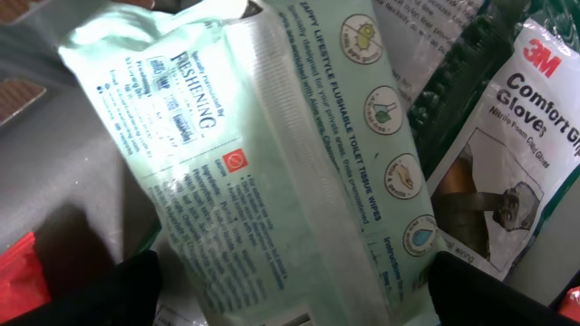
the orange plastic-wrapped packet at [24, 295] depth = 75 mm
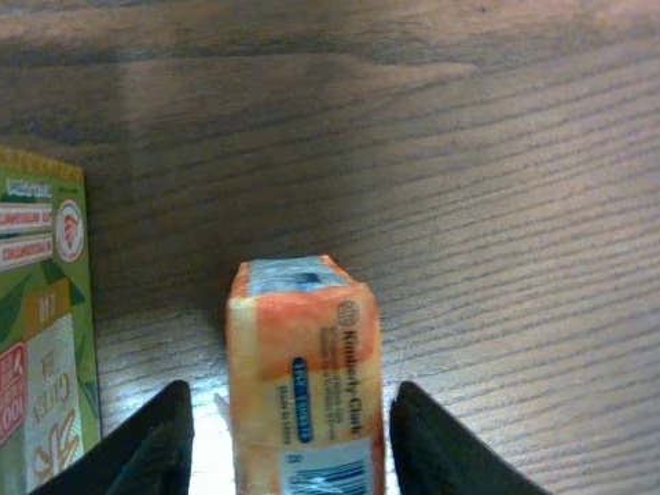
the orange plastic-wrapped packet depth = 71 mm
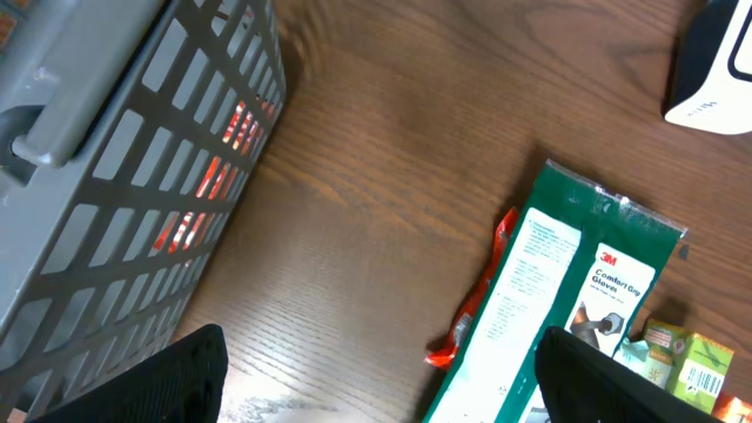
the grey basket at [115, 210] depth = 148 mm
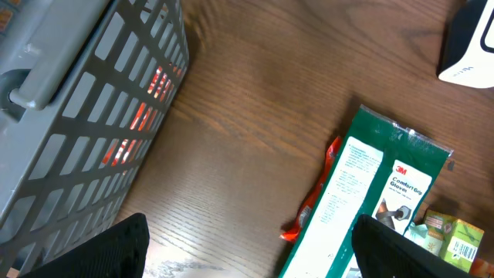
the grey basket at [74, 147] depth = 152 mm
